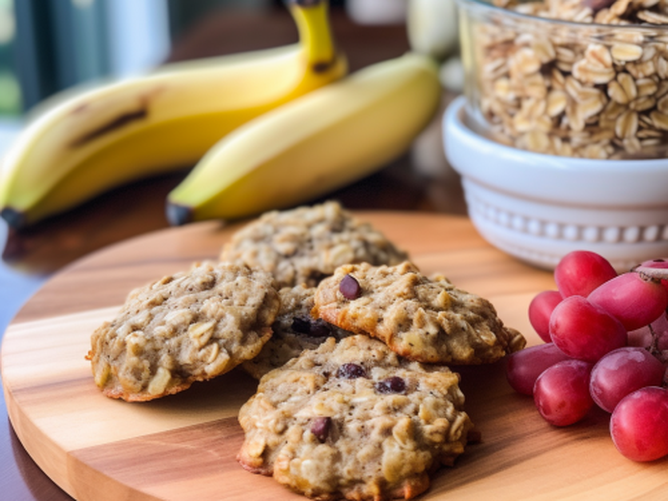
Query: The ripe yellow banana at pixel [311, 142] less wide than 10 centimetres? True or false?
Result: true
Query: Can you measure the ripe yellow banana at pixel [311, 142] to the red grape at pixel [585, 330] (cm)?
Result: 22 centimetres
Query: Does the red grape at pixel [585, 330] fit in 3.2 centimetres of space side to side? True or false?
Result: true
